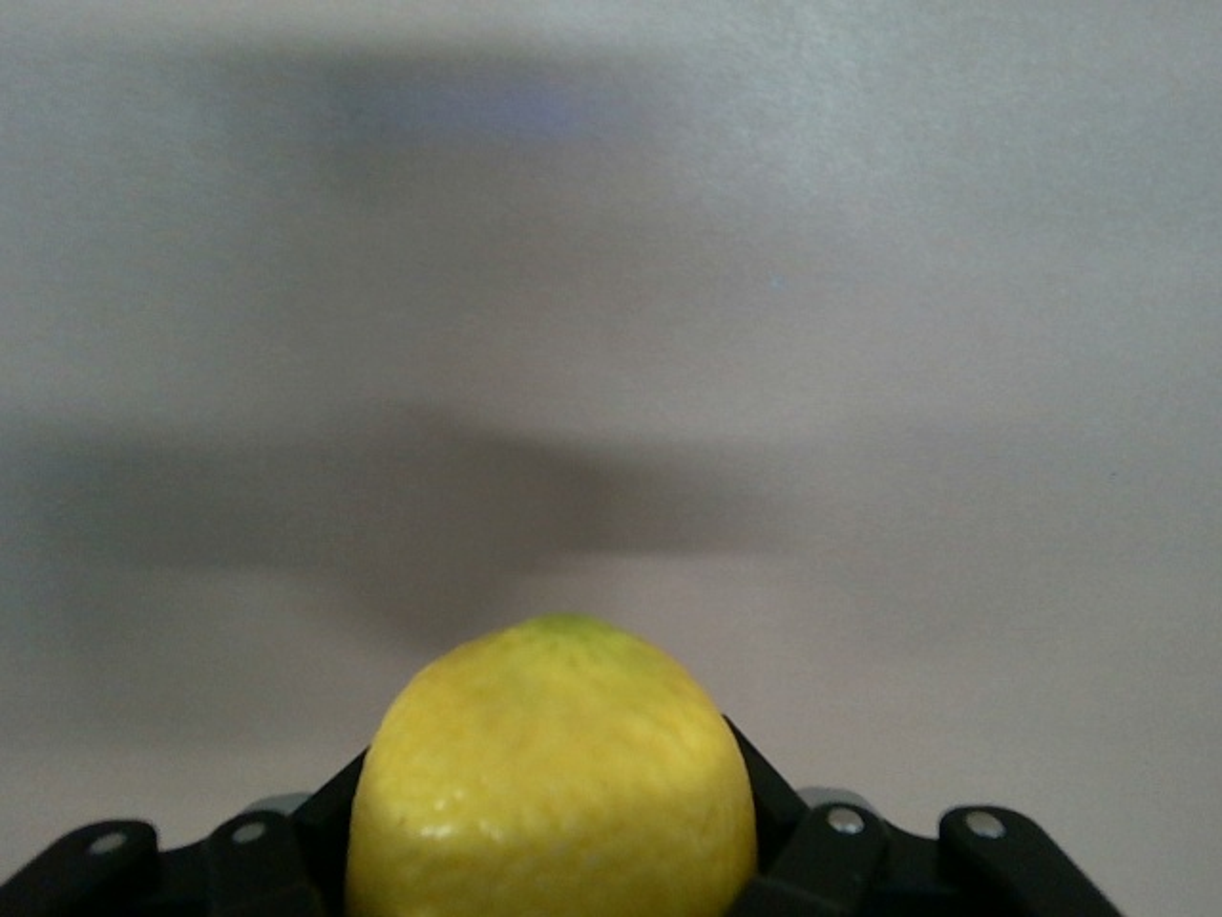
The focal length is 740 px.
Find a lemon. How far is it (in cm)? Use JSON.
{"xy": [554, 772], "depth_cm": 9.9}
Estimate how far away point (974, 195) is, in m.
0.19
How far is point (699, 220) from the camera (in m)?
0.19
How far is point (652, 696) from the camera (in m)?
0.11
